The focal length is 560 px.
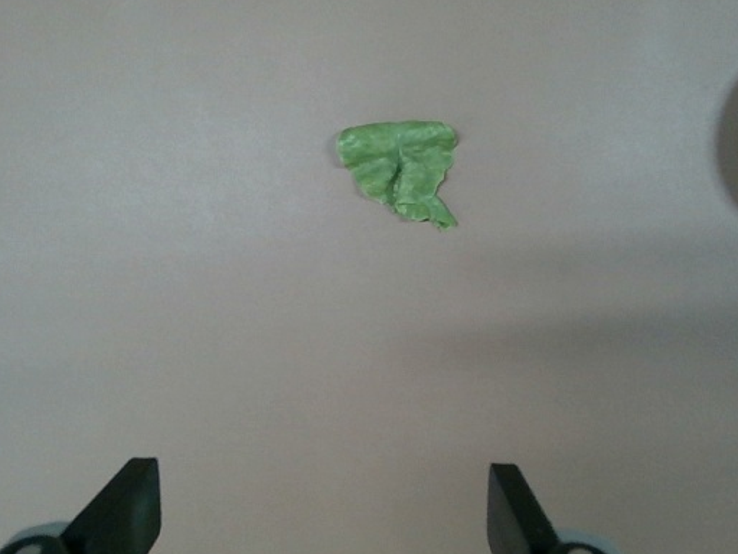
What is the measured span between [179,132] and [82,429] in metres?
0.346

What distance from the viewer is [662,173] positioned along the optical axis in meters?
0.567

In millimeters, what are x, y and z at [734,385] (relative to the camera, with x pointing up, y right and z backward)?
(-115, 385, -589)

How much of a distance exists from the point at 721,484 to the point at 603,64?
0.461m

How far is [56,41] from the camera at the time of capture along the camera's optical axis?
0.567 metres

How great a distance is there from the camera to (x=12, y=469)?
0.623 m

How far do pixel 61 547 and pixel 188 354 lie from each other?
1.675 ft

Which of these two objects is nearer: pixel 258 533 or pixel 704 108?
pixel 704 108

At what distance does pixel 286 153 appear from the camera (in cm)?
57.5

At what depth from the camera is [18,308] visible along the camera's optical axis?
601 millimetres

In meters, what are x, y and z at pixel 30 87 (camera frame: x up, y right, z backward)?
(0.198, -0.353, -0.573)

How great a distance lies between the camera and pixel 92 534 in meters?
0.116

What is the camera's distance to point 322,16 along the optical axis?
0.558 meters

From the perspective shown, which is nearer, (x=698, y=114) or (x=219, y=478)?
(x=698, y=114)

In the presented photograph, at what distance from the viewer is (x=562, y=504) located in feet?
1.997

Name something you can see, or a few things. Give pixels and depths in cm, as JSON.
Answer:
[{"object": "lettuce", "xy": [399, 169], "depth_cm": 56.8}]

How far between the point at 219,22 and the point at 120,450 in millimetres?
473
